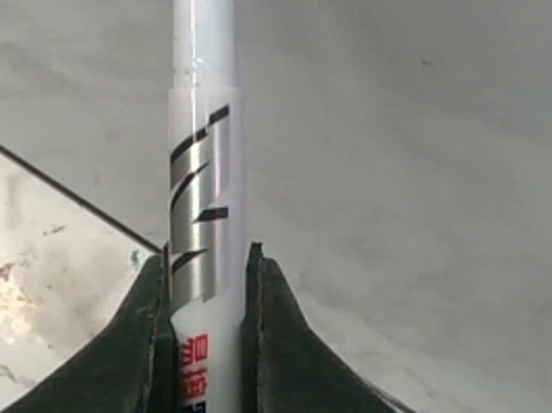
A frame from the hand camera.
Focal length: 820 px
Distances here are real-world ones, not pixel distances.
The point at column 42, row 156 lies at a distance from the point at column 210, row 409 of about 27.8 centimeters.
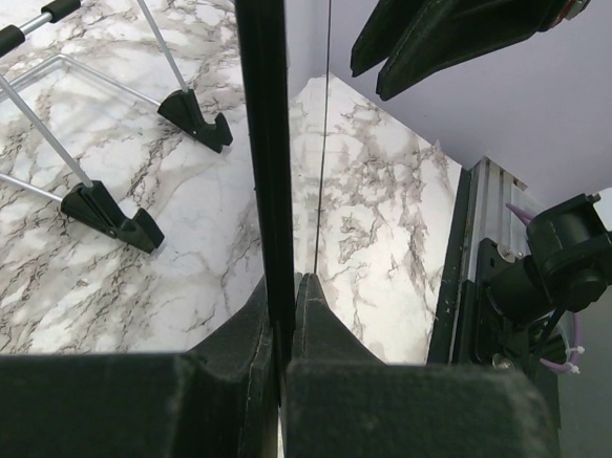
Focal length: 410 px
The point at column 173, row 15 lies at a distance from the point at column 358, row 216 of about 35.8 centimeters.
